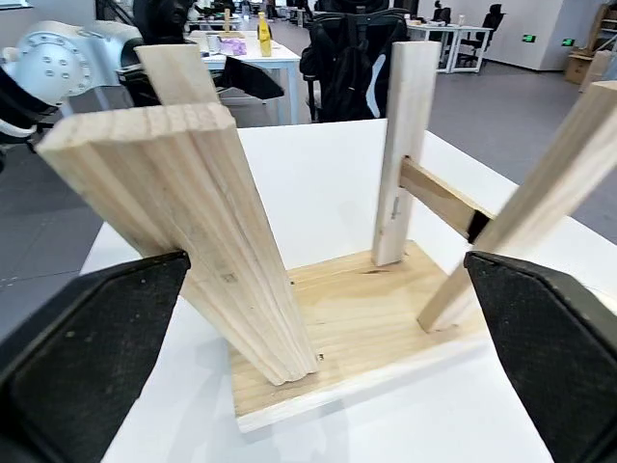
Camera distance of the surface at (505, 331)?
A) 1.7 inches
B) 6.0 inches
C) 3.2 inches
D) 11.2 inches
C
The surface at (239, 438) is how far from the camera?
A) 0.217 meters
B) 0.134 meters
A
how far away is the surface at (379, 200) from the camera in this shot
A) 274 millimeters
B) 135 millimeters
A
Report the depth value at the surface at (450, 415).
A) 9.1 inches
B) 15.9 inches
A
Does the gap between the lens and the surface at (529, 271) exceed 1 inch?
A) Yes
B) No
A
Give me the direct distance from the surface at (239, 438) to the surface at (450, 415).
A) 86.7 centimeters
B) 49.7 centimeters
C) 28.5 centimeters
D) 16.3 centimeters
D
